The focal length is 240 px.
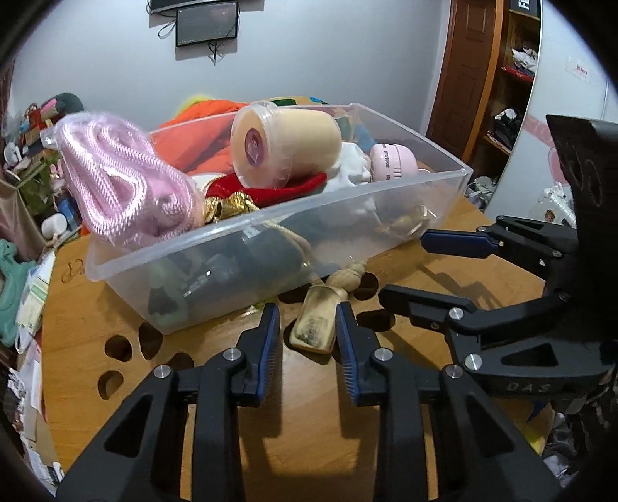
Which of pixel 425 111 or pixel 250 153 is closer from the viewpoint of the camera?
pixel 250 153

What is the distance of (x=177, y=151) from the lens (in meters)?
0.182

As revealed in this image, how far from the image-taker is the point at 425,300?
0.338 feet

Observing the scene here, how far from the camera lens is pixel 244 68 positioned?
1.219 m

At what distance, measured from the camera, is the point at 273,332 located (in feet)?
0.310

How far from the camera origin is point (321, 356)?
0.128m

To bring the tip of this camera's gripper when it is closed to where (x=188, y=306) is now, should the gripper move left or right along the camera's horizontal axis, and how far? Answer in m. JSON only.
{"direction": "left", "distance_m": 0.064}

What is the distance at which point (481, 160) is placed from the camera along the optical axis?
3.930ft

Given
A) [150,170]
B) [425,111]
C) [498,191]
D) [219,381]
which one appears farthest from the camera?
[425,111]

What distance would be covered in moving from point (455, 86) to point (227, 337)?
2441 millimetres

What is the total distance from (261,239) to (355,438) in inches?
4.53

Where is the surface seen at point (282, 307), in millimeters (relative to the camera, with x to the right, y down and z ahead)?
(-17, 37, 147)

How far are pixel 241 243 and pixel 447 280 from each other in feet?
0.553

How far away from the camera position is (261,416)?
102mm

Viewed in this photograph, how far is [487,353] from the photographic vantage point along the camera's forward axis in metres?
0.064

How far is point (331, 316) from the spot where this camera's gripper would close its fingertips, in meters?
0.013

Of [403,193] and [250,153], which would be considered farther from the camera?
[250,153]

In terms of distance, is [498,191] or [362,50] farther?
[362,50]

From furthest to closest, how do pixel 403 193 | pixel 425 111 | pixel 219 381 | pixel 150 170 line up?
pixel 425 111 > pixel 403 193 > pixel 150 170 > pixel 219 381

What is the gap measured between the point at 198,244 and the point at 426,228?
185 mm

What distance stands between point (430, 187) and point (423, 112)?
2.554m

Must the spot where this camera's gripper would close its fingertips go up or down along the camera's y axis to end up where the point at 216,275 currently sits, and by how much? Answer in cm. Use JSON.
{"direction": "up", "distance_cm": 2.3}

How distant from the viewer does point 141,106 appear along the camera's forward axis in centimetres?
107.7

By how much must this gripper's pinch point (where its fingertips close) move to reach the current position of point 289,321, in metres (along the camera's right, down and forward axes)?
(-0.012, 0.010, 0.011)

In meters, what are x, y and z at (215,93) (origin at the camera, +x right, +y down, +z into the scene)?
(-0.640, -1.069, 1.274)

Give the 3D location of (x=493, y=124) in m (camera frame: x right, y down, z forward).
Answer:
(1.154, -0.786, 0.996)
